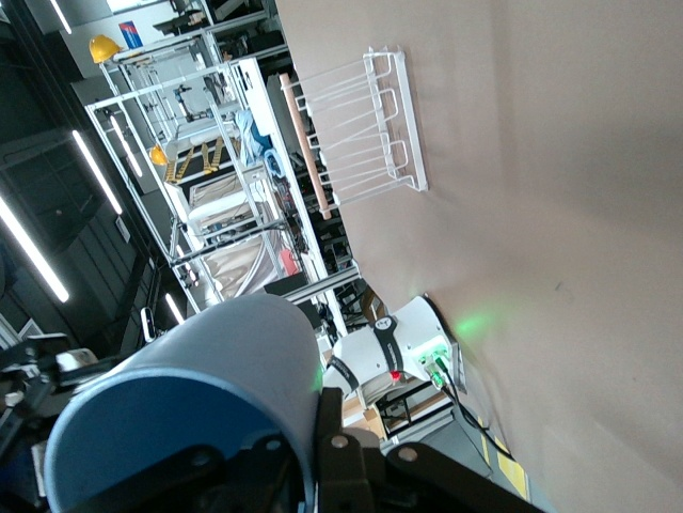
Find the distance between the point at 510,200 and the camera. Use a full sentence. Answer: Along the camera's viewing axis, the point at 510,200 is 52.7 cm out.
Give me the depth of the point at 587,366. Use a full sentence. Answer: The camera is separated from the point at 587,366 by 50.1 cm.
From the camera's point of view, is the point at 314,41 or the point at 538,171 farther away? Use a full sentence. Answer: From the camera's viewpoint, the farther of the point at 538,171 and the point at 314,41 is the point at 314,41.
Depth-wise, the point at 276,475 or the point at 368,141: which comes first? Use a full sentence. Answer: Between the point at 276,475 and the point at 368,141, the one closer to the camera is the point at 276,475.
The point at 463,288 is less than 40 cm from camera, true? Answer: no
Estimate, in the real 3D scene, the distance from the point at 463,288 to the point at 510,200. Use a full sentence. Answer: Between the point at 463,288 and the point at 510,200, the distance is 27.5 cm.
